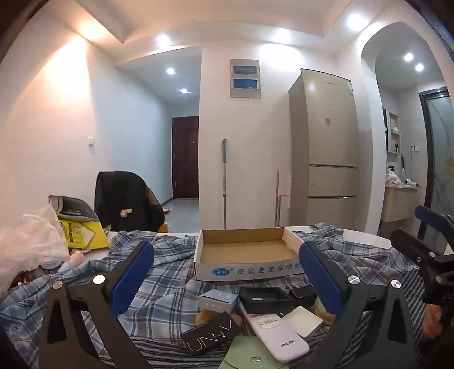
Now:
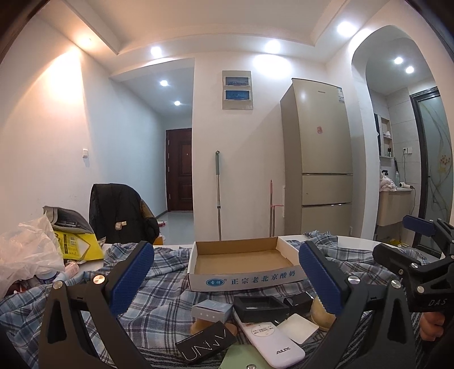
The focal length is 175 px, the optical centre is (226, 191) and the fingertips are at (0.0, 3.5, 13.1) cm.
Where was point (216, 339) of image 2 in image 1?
[222, 330]
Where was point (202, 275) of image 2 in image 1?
[208, 264]
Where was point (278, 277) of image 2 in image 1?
[284, 268]
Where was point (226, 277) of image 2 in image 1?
[232, 266]
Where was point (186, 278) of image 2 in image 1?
[192, 267]
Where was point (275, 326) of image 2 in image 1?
[281, 318]
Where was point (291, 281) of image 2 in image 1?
[297, 272]
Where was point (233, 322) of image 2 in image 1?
[239, 312]
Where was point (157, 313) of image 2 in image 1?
[162, 302]
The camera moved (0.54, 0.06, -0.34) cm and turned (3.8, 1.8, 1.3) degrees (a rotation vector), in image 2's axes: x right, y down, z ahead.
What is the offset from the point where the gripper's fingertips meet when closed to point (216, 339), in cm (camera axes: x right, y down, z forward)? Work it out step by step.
In image 1: (222, 330)
Lens distortion: too large to triangulate
Depth by eye: about 15.0 cm
Right of the camera: about -1.2 cm
Down from the camera: about 17.4 cm
From the fingertips = (right, down, depth) - fingertips = (-1.2, 17.4, 15.0) - (0.0, 3.5, 13.1) = (-1.2, 13.9, 1.9) cm
Would closing now pinch that exact spot? no
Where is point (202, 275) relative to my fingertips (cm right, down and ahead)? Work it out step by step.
In image 1: (208, 264)
Lens distortion: small
With the camera's turn undone = (208, 264) rotated by (-3.8, -1.8, -1.3) degrees = (204, 279)
Disparity in y = 279 - 275 = 4 px, too small to triangulate
Depth by eye: about 27.6 cm
Right of the camera: about -4.2 cm
Down from the camera: about 14.5 cm
From the fingertips = (right, down, depth) - fingertips = (-4.2, 14.5, 27.6) - (0.0, 3.5, 13.1) = (-4.2, 11.0, 14.5) cm
Would closing now pinch that exact spot? no
